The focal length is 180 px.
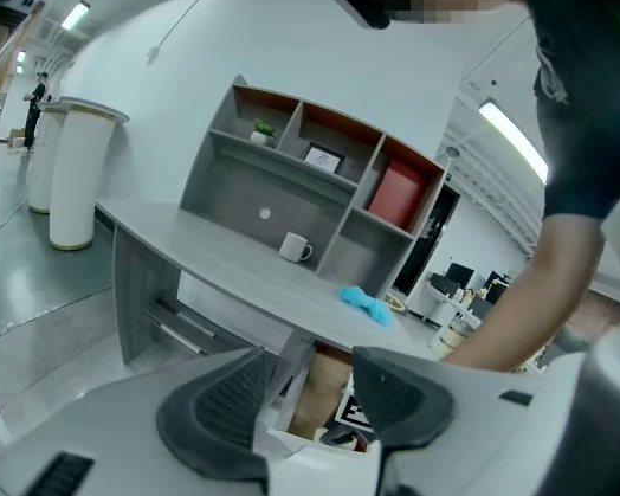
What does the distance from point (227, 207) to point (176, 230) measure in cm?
33.9

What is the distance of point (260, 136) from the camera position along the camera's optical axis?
1.992 ft

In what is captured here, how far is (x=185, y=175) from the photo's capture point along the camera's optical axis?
774 mm

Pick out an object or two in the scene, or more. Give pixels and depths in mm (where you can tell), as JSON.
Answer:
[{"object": "white mug", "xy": [295, 246], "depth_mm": 653}, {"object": "drawer", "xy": [316, 386], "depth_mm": 350}, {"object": "white pillar", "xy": [79, 172]}, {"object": "blue cloth", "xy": [367, 303], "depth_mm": 504}, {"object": "grey desk", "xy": [228, 261], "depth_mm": 427}]

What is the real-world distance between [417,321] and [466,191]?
2.748 m

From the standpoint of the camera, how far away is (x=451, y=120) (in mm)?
1717

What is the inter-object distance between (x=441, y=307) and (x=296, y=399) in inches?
169.83

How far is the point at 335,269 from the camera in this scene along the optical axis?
748mm

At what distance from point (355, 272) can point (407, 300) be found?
3458 mm

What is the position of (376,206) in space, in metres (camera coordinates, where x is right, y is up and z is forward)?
(0.259, 0.163, 0.666)

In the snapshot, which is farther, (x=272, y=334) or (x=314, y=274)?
(x=272, y=334)

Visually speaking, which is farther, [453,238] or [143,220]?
[453,238]

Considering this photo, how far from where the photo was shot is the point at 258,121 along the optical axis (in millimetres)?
588

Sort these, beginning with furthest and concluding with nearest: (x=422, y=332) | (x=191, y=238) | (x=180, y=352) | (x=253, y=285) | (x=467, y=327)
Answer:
(x=422, y=332), (x=467, y=327), (x=180, y=352), (x=191, y=238), (x=253, y=285)

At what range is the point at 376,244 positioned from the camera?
721 mm

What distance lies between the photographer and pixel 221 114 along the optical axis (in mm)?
599

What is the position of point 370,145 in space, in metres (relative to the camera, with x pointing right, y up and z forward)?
(0.245, 0.419, 0.654)

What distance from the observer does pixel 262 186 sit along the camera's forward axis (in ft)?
2.405
